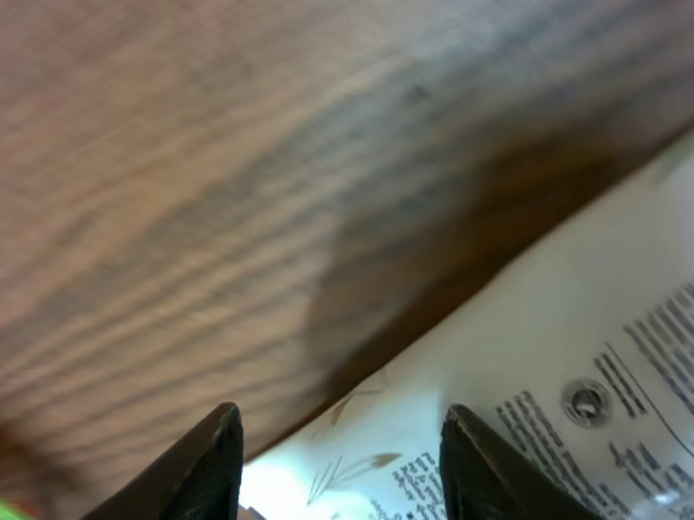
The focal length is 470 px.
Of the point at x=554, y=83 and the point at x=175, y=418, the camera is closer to the point at x=554, y=83.
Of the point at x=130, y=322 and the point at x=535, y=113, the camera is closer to the point at x=535, y=113.
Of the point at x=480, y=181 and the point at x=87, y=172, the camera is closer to the point at x=480, y=181.
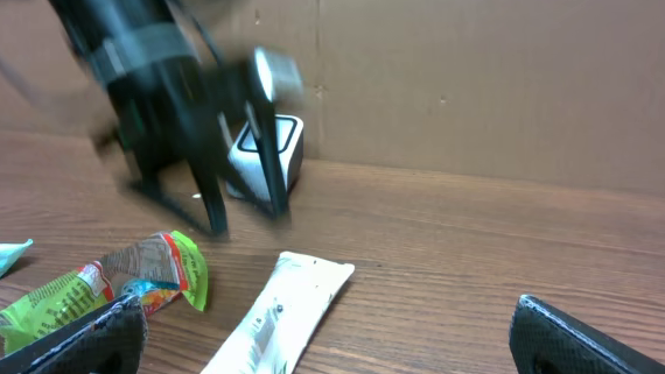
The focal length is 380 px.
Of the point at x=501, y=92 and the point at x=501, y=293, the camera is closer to the point at x=501, y=293.
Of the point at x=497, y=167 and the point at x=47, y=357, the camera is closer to the point at x=47, y=357.
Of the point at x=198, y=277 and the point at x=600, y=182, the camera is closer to the point at x=198, y=277.
